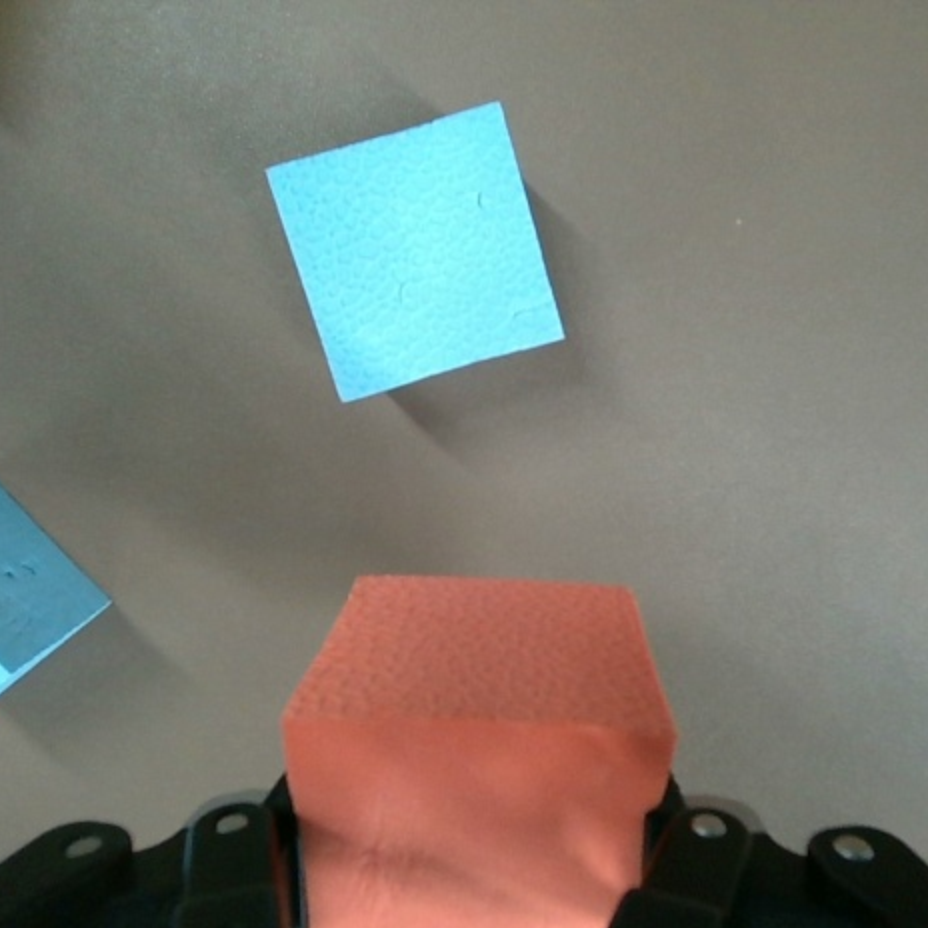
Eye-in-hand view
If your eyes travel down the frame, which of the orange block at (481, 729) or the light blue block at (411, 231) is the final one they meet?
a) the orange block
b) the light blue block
a) the orange block
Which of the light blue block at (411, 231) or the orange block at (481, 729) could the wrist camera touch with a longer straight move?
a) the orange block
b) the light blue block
b) the light blue block
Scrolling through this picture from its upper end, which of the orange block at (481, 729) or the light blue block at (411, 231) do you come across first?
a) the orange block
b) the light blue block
b) the light blue block
